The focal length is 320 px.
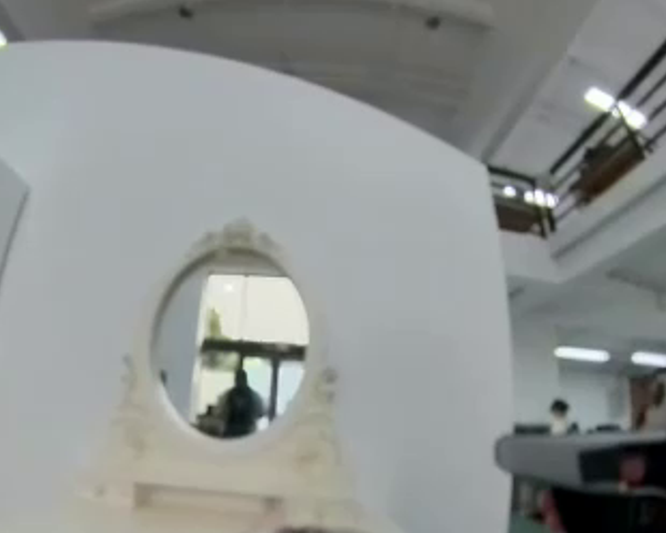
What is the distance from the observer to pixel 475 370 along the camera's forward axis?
3.025 ft

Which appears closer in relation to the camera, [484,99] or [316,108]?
[316,108]

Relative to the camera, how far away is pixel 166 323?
895 millimetres

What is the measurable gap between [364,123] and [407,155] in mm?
217

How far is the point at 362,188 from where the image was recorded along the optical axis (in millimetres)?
1161

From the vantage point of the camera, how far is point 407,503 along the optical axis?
72.6cm

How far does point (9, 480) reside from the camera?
0.601 m

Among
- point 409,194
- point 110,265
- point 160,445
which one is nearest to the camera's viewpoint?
point 160,445

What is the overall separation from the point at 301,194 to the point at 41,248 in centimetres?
99.2

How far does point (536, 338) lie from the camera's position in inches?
143.59

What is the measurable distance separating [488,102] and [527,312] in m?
2.447

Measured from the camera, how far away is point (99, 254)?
981 mm

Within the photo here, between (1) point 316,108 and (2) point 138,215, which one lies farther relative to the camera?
(1) point 316,108

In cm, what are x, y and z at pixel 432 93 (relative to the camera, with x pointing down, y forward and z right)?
(-215.8, 400.0, 122.0)

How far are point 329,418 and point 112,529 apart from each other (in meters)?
0.587

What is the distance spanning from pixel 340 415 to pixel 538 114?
3.760m

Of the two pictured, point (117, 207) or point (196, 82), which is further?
point (196, 82)

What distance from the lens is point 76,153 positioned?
1188 mm

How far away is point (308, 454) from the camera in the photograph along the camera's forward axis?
724 millimetres

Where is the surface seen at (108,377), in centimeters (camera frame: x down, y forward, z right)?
(29.9, 80.2, -68.0)

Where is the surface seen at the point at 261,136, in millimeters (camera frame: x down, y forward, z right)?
(-500, 1239, -259)

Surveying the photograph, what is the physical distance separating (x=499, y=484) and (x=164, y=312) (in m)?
1.147

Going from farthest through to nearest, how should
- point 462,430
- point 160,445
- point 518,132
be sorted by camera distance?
point 518,132 > point 462,430 > point 160,445
